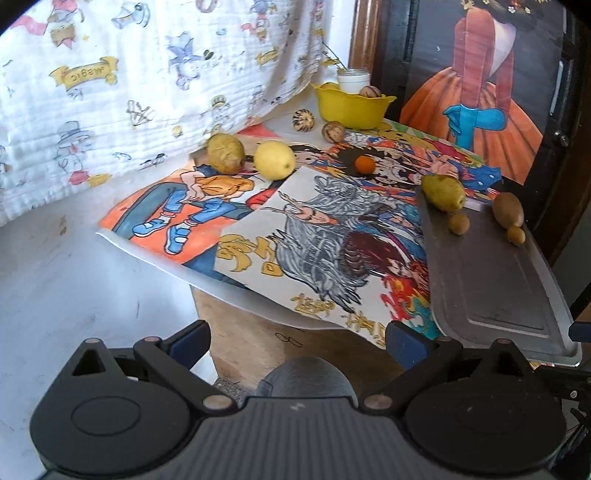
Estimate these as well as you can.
For this image, determine the depth of the yellow bowl at (351, 109).
Answer:
About 56.2 cm
Compute the depth of the cartoon posters at (325, 236) in camera coordinates.
Answer:
About 26.9 cm
From where this photo was taken, how far away is the printed curtain at (148, 74)?
Answer:
About 20.5 cm
Please report the distance between the lens and the small orange fruit at (365, 164).
Answer:
About 40.2 cm
What's the depth of the rough yellow-brown fruit at (225, 153) in this frame?
Answer:
About 33.8 cm
I want the one farther from the camera, point (464, 252) or the lemon at (275, 160).
Answer:
The lemon at (275, 160)
Any idea how far the small orange fruit at (365, 164) is from the rough yellow-brown fruit at (225, 153)?
Answer:
About 21.1 cm
